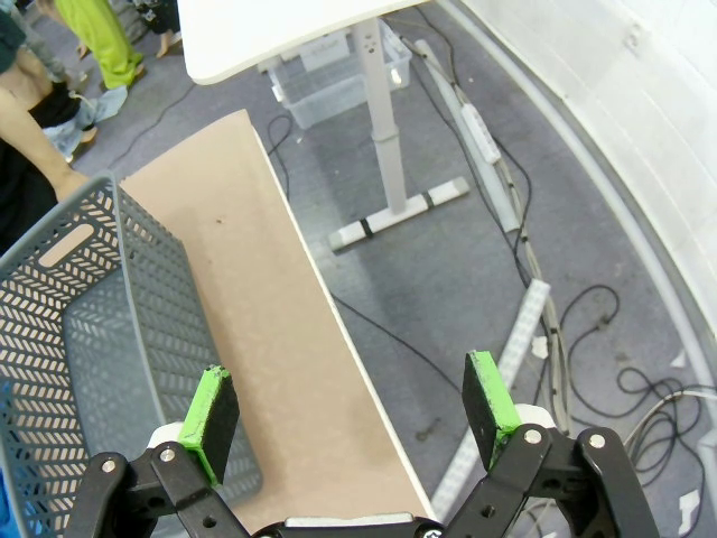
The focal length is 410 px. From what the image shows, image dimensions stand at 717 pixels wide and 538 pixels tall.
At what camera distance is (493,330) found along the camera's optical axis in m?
1.205

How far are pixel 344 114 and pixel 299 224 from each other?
1.665 feet

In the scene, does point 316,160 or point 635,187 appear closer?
point 635,187

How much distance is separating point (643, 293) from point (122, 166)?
2.250 m

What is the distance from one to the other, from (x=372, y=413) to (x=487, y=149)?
126.6 centimetres

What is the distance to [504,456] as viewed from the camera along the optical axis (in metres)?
0.082

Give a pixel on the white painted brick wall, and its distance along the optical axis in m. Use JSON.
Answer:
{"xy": [626, 90], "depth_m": 0.954}

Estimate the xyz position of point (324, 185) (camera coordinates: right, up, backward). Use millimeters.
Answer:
(-122, 345, -1458)

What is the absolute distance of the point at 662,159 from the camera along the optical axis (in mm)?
947

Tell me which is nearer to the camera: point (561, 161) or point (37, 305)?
point (37, 305)

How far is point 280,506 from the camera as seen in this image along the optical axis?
306 mm

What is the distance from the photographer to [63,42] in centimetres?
239.3

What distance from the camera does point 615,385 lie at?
1077 mm

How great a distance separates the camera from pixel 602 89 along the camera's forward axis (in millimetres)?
1063

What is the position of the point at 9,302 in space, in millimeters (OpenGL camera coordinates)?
(-374, -24, -319)

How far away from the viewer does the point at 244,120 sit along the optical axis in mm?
443

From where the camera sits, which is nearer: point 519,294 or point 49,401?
point 49,401

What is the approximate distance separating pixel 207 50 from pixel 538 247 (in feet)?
3.723
